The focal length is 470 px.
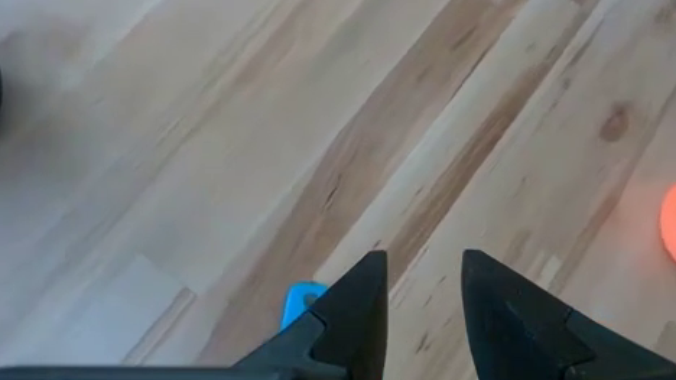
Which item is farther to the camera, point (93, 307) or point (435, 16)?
point (435, 16)

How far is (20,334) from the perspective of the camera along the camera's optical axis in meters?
0.271

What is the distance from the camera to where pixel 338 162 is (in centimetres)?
30.1

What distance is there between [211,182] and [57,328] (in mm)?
114

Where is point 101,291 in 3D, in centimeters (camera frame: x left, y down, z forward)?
(13.2, 5.7, 27.7)

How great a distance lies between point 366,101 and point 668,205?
0.230 metres

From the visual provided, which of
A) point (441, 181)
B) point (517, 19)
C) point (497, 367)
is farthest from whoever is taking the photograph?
point (517, 19)

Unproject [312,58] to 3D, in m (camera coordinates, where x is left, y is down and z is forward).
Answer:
(0.015, -0.085, 0.307)

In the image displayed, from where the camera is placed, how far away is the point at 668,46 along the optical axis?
34.2 centimetres

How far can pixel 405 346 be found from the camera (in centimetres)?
29.4

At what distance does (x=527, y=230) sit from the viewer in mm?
312

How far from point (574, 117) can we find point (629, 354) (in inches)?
12.15

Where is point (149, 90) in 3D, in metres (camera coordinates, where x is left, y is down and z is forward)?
(0.112, -0.060, 0.292)

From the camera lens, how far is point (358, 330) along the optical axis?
0.067 metres

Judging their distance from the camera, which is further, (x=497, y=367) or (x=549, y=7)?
(x=549, y=7)

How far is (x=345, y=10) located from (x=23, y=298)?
25.4 cm

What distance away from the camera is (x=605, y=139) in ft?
1.071

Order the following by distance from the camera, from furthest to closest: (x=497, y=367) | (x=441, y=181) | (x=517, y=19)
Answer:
(x=517, y=19) > (x=441, y=181) > (x=497, y=367)

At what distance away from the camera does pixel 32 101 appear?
11.18 inches

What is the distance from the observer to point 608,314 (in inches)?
12.28

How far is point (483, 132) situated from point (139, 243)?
22.8 cm

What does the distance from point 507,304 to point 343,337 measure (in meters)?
0.029

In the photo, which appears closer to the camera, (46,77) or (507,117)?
(46,77)
